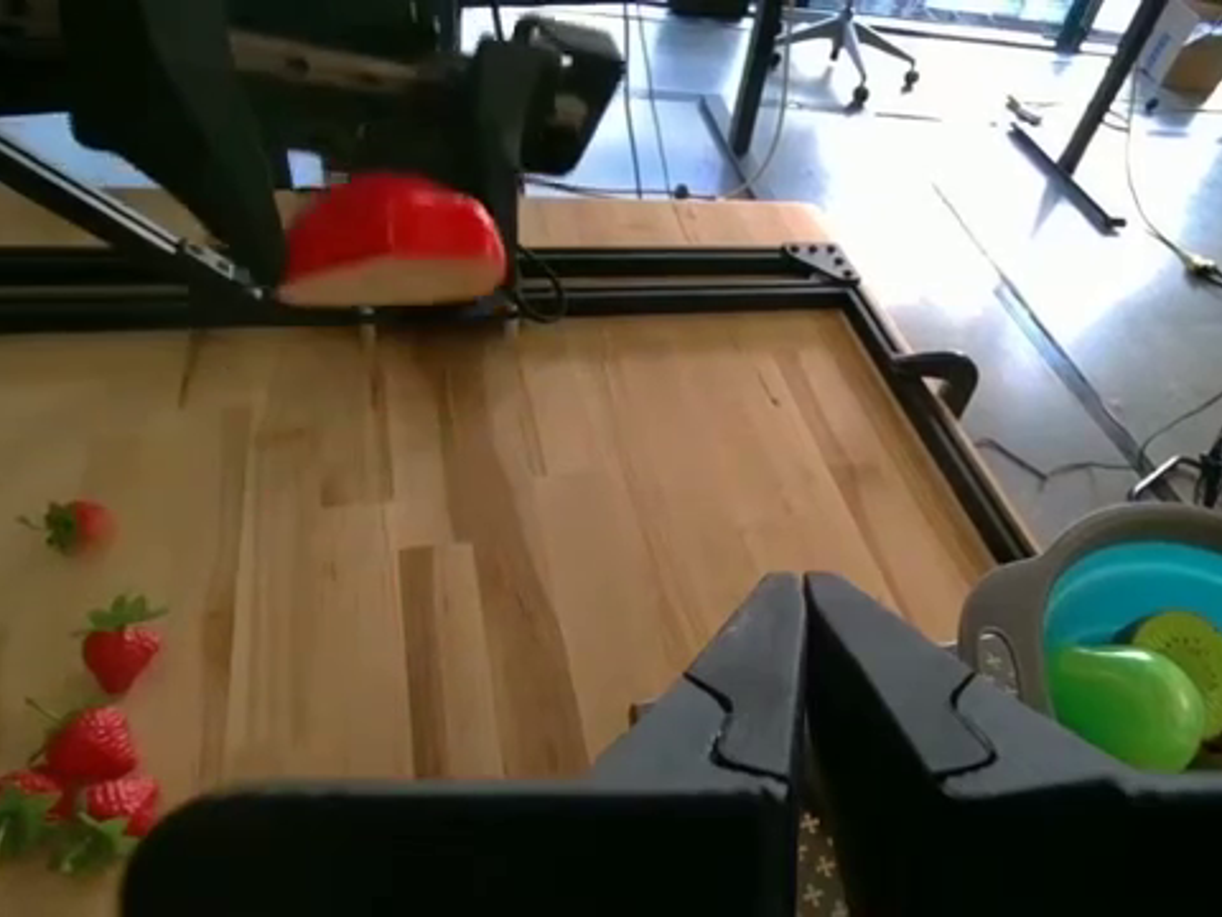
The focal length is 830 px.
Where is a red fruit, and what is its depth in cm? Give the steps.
Pixel: (92, 755)
Edge pixels: (82, 709), (82, 780)
Size in pixels = 780 - 709 = 71 px
Actual size ≈ 3.2 cm
Distance from the camera = focal length · actual size / size in pixels = 830 · 3.2 / 71 = 37.4 cm
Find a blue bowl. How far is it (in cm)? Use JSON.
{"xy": [1139, 576], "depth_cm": 35.4}
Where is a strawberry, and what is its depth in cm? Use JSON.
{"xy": [120, 645], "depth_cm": 41.0}
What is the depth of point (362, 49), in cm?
24.1
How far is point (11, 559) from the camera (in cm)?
44.8
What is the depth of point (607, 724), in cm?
45.9
